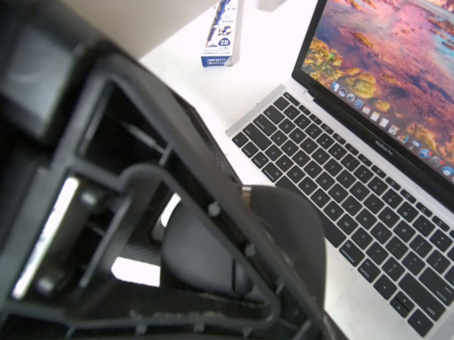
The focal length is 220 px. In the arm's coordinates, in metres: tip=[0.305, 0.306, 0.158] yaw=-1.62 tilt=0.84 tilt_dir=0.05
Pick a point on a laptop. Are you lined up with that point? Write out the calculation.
Laptop: at (400, 128)
Going straight down, the gripper lands at: (250, 295)
Offset right in the image ≈ 0.166 m
Offset up in the image ≈ 0.160 m
Image right, in the arm's axes = (cos(yaw), sin(yaw)) = (cos(-1.62), sin(-1.62)) = (-0.049, -0.999)
Image up, in the arm's axes = (-sin(yaw), cos(yaw)) = (0.999, -0.049)
Move = offset right × image right + offset up × image up = 0.166 × (-0.049, -0.999) + 0.160 × (0.999, -0.049) = (0.152, -0.174) m
Goal = tip + move = (0.305, 0.306) + (0.152, -0.174) = (0.457, 0.132) m
Distance to move = √(0.152² + (-0.174)²) = 0.231 m
Lined up (within 0.02 m)? 0.231 ≥ 0.02, so no
